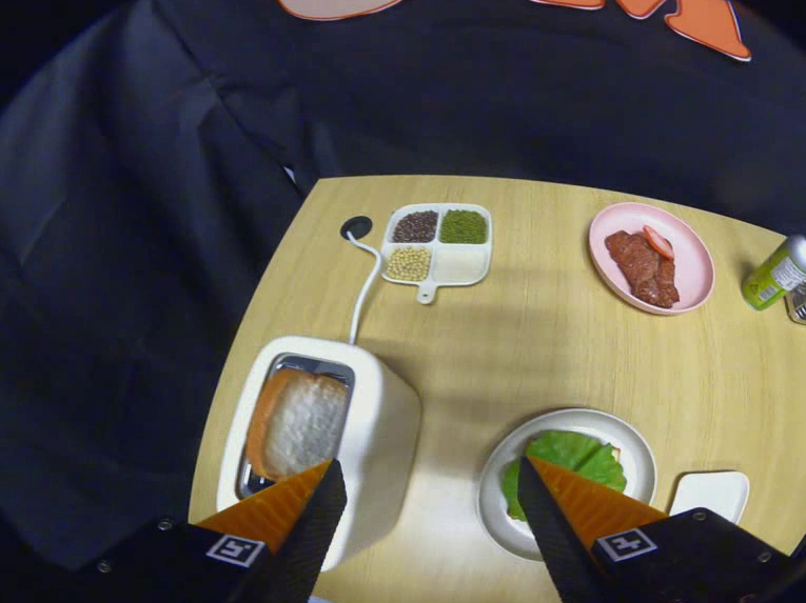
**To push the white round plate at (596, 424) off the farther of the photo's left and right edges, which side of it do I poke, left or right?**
right

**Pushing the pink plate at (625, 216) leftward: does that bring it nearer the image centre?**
yes

